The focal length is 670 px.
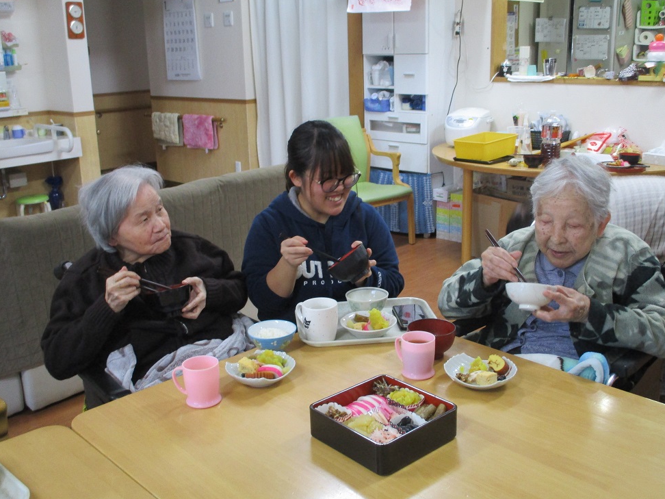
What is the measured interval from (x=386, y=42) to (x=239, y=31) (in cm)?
144

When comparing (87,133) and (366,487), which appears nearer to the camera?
(366,487)

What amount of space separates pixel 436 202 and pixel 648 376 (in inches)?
131

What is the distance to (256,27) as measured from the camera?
5.50 metres

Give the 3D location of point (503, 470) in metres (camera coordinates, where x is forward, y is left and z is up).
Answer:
(1.12, -0.28, -0.37)

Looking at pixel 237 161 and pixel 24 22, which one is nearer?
pixel 24 22

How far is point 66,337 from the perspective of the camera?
1.70 metres

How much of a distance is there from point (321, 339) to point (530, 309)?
0.49 metres

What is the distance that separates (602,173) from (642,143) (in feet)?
8.69

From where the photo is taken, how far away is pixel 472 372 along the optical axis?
1.43 metres

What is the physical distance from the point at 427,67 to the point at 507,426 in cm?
377

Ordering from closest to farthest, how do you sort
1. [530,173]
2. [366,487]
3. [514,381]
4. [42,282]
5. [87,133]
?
[366,487] < [514,381] < [42,282] < [530,173] < [87,133]

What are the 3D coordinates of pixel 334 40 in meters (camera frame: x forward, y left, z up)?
(5.03, -0.02, 1.57)

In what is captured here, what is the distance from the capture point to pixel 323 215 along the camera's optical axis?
2.03 m

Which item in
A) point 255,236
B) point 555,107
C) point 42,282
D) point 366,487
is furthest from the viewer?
point 555,107

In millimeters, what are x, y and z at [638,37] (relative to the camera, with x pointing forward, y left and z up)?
(6010, -2748, 1897)

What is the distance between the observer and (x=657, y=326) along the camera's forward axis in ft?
5.16

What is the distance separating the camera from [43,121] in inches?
209

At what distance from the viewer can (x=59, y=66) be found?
16.6 feet

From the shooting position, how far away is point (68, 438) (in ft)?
4.16

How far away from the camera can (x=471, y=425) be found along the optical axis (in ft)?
4.14

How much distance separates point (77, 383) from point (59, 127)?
116 inches

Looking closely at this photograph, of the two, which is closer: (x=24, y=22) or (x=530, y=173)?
(x=530, y=173)
